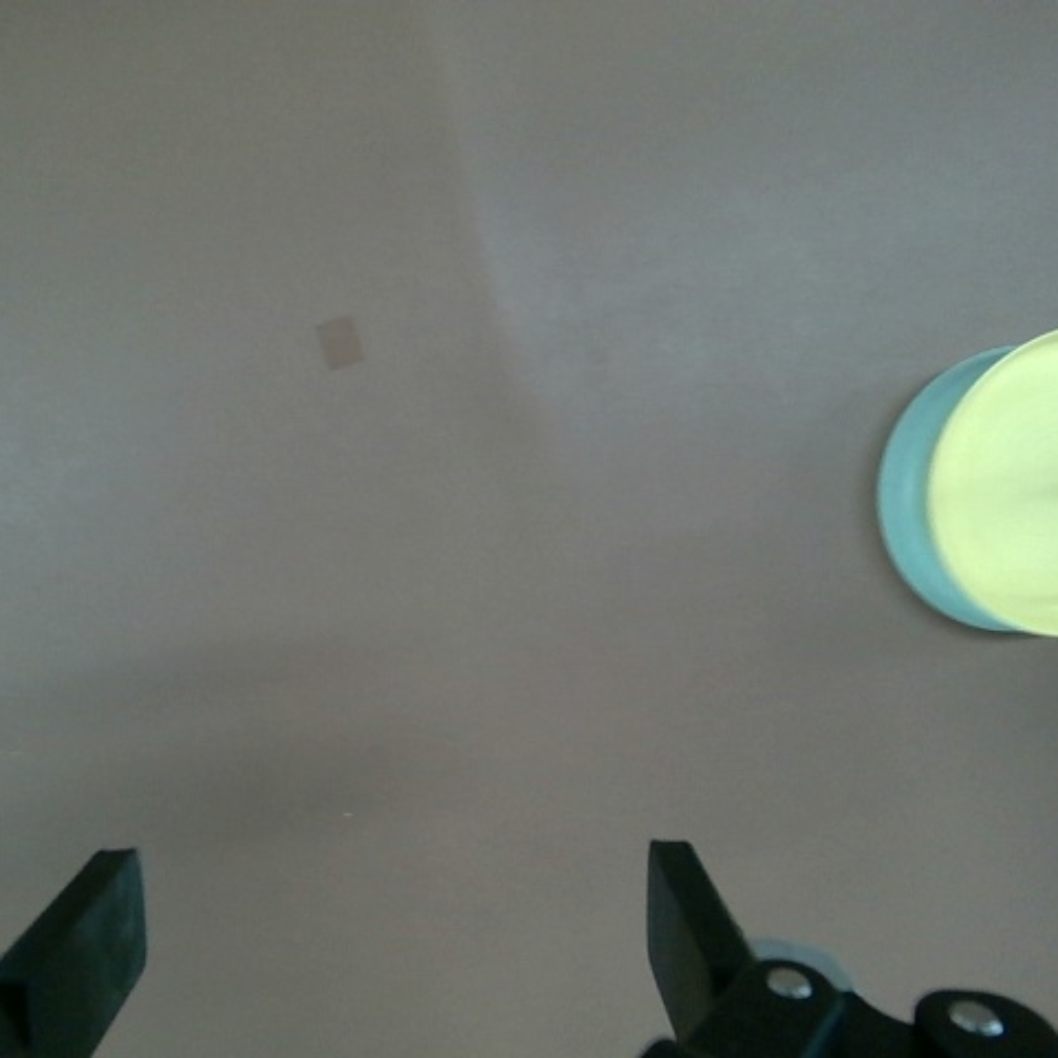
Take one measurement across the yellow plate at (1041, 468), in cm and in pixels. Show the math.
Real span ≈ 17.9 cm
Edge pixels: (1039, 338), (1039, 631)
Span in the image = 631 − 338 = 293 px
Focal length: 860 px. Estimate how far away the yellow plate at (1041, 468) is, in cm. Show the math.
Distance = focal length × real span ÷ span in the image = 860 × 17.9 ÷ 293 = 52.5 cm
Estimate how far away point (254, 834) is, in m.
0.563
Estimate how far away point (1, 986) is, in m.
0.113
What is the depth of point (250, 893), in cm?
56.7
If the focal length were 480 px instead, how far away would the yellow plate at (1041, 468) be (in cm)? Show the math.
Distance = focal length × real span ÷ span in the image = 480 × 17.9 ÷ 293 = 29.3 cm
